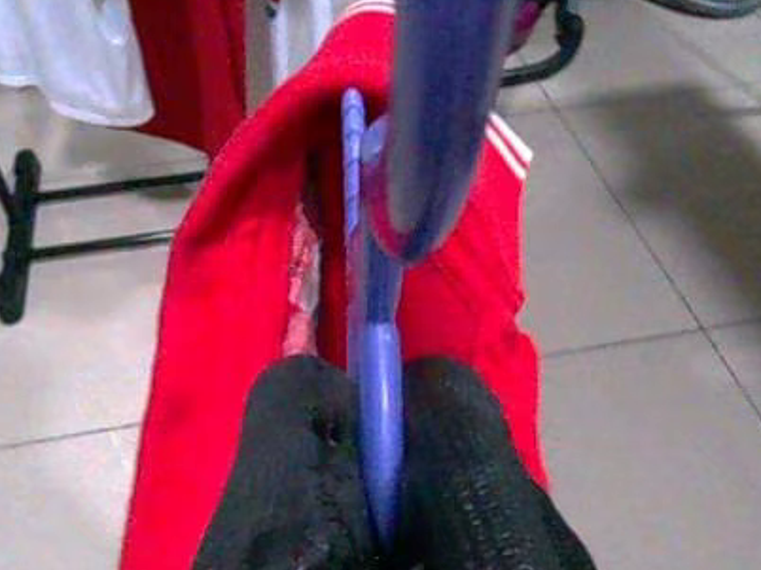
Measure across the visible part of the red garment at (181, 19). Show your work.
Physical span ≈ 12.5 cm
Opposite edges: (133, 16), (243, 23)
Apparent span = √((243 - 133)² + (23 - 16)²) = 110 px
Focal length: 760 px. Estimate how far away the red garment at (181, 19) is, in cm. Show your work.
Distance from the camera = focal length × physical span / apparent span = 760 × 12.5 / 110 = 86.4 cm
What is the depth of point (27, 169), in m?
1.238
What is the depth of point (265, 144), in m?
0.149
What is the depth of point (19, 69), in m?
1.014
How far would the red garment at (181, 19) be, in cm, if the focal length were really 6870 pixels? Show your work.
Distance from the camera = focal length × physical span / apparent span = 6870 × 12.5 / 110 = 780.7 cm
